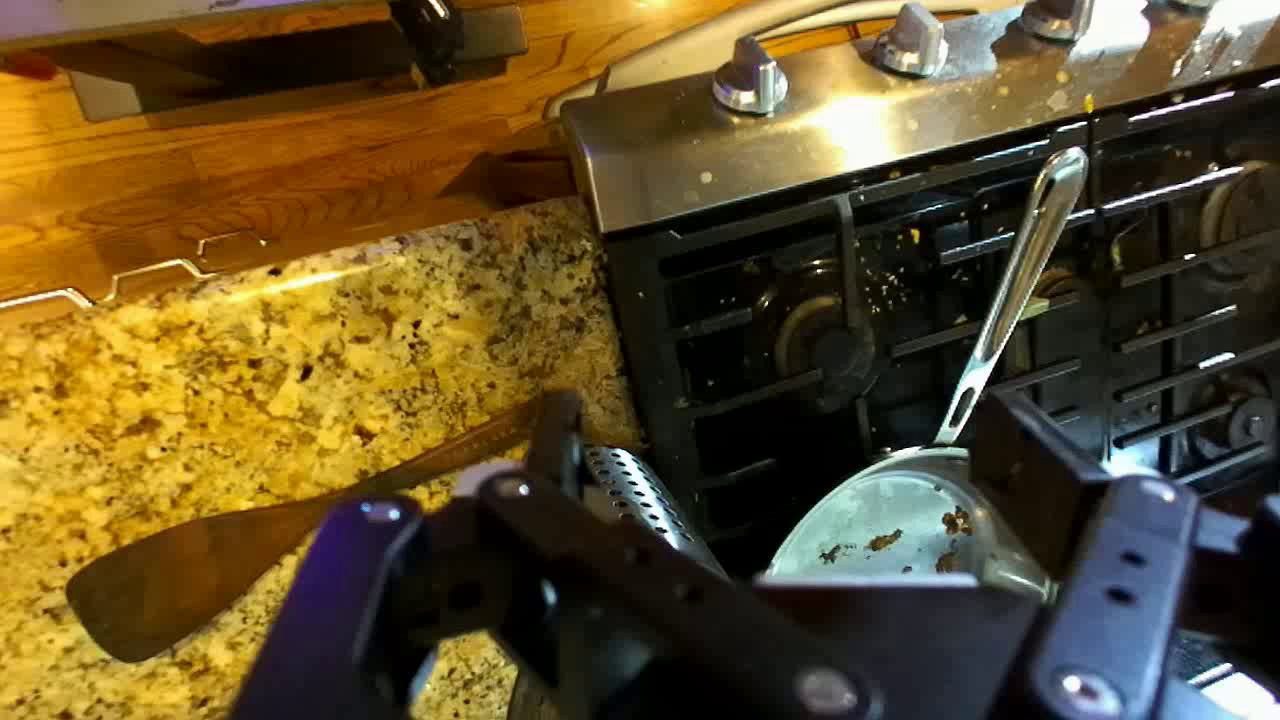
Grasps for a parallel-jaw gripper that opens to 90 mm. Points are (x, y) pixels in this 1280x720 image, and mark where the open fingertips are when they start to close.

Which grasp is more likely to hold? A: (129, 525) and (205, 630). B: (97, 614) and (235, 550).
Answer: A

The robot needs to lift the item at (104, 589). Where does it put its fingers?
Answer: [[145, 517], [212, 631]]

